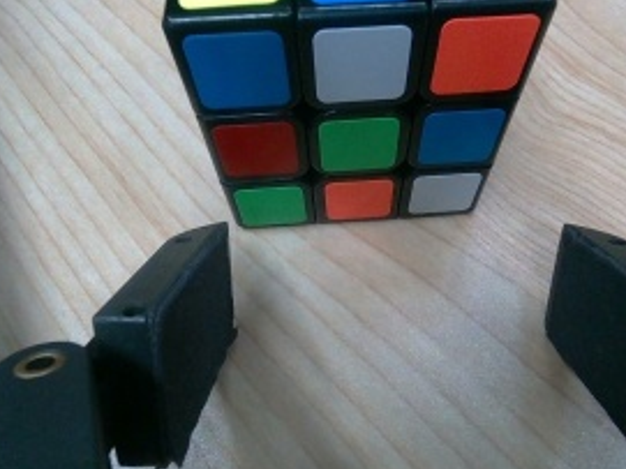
[INFO] more remote of the cube at pixel x=361, y=88 and the spot at pixel x=523, y=153: the spot at pixel x=523, y=153
[INFO] more remote of the spot at pixel x=347, y=42 and the spot at pixel x=303, y=310: the spot at pixel x=303, y=310
[INFO] more remote of the spot at pixel x=523, y=437 and the spot at pixel x=151, y=162: the spot at pixel x=151, y=162
